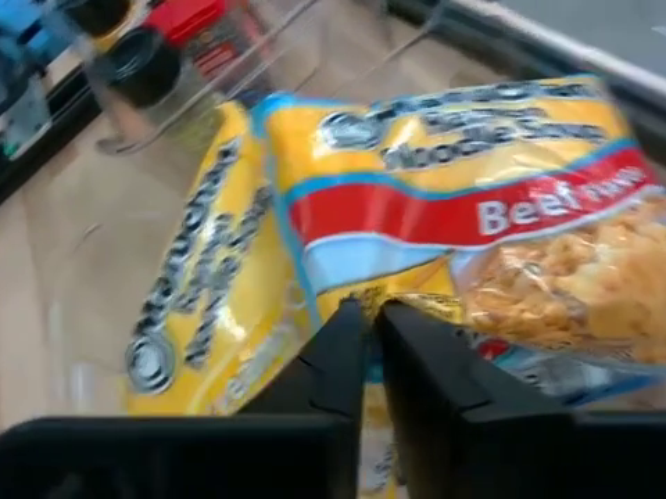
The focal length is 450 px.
1. pixel (482, 140) vs pixel (135, 380), which is further away
Comparing how far pixel (482, 140) and pixel (135, 380) are from the camera, the farther is pixel (135, 380).
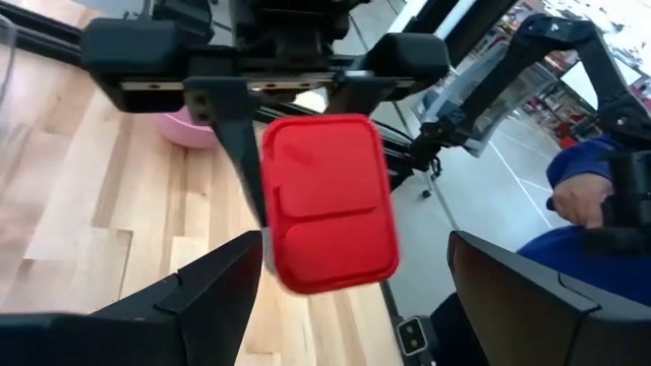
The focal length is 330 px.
2. pixel (557, 339) vs pixel (170, 156), which is further away
Comparing how far pixel (557, 339) and pixel (170, 156) are from the camera, the farther is pixel (170, 156).
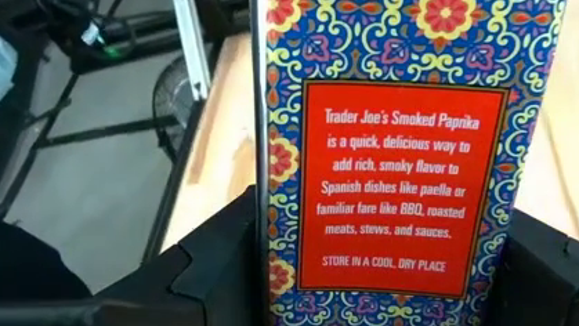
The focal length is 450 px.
3. pixel (427, 122) vs pixel (116, 167), which is further away
Comparing how far pixel (427, 122) and pixel (116, 167) are from the camera, the farther is pixel (116, 167).
